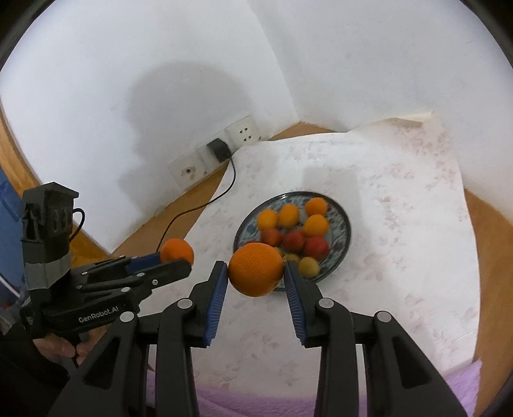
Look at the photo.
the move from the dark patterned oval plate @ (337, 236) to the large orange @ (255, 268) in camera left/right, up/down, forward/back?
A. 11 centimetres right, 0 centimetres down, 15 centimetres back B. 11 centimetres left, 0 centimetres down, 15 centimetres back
B

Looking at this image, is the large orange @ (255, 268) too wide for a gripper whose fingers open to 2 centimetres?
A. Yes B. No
A

